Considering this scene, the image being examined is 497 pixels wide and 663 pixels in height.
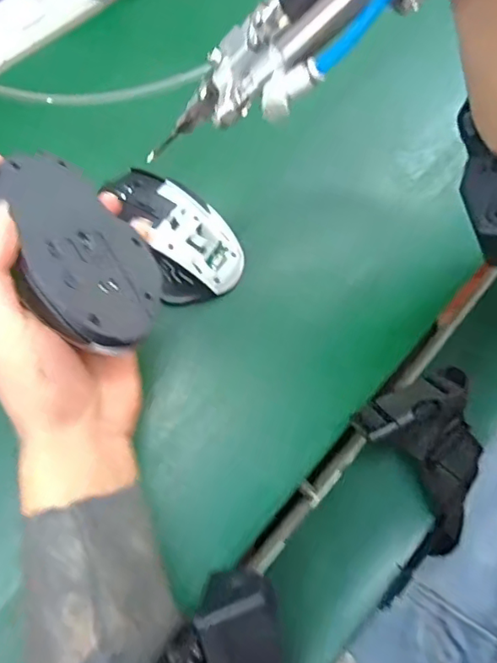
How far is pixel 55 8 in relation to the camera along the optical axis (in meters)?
0.438

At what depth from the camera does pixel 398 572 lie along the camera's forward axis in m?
0.351

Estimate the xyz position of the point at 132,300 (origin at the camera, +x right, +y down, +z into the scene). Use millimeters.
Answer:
(-57, -17, 264)

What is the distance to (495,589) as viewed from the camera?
0.464 m

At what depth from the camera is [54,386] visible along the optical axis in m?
0.233

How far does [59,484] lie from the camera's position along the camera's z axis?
0.247 meters

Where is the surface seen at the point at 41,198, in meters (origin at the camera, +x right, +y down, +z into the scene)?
(-0.103, -0.066, 0.250)

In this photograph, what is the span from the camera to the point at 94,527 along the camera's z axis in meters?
0.255

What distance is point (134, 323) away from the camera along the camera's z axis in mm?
258

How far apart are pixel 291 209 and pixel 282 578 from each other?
0.769 ft

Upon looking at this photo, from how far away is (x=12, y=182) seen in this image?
24.2cm

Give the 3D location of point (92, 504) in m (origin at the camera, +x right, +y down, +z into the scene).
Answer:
(-0.071, 0.072, 0.257)

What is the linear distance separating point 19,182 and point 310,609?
0.869 feet

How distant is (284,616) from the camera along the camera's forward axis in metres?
0.331
